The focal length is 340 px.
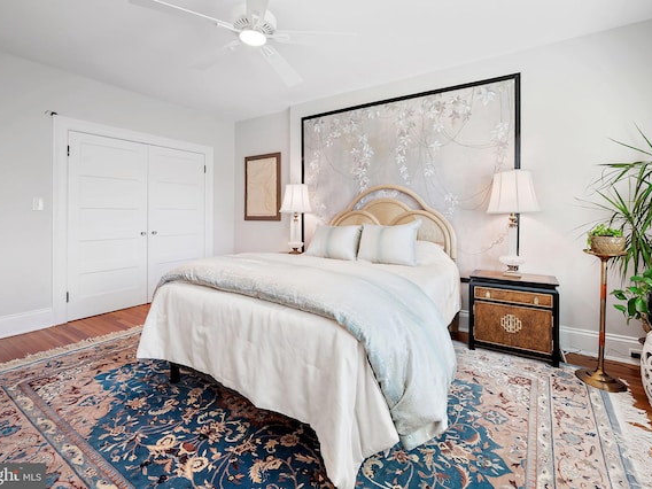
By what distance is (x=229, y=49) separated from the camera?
2.97 metres

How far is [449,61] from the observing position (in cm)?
316

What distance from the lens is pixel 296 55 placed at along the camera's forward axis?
3.08m

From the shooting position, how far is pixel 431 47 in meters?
2.91

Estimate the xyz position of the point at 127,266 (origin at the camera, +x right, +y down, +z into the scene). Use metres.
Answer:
(-2.42, 0.27, 4.18)

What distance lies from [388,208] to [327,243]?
86 cm

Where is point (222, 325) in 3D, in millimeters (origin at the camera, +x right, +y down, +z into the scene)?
(-569, 444, 1860)

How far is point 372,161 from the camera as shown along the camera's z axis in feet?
12.2

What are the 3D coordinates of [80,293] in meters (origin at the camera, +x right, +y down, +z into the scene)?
(-2.71, 0.54, 3.79)

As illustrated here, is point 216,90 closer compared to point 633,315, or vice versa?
point 633,315

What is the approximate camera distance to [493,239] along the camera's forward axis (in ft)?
10.1

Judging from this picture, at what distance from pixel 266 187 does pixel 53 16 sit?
272 cm

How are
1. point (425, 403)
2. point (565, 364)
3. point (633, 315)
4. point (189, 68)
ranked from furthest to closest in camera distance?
point (189, 68) > point (565, 364) > point (633, 315) > point (425, 403)

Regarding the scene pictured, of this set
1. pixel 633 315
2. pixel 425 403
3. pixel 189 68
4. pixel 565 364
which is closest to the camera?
pixel 425 403

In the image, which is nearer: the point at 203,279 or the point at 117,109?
the point at 203,279

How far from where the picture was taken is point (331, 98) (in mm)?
4065

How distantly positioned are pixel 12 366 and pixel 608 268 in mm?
4688

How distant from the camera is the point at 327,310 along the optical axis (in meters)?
1.45

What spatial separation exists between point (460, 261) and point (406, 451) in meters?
2.05

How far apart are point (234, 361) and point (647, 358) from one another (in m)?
2.37

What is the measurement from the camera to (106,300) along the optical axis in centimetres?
400

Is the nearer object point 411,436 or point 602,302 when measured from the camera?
point 411,436

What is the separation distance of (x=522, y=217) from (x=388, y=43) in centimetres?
192
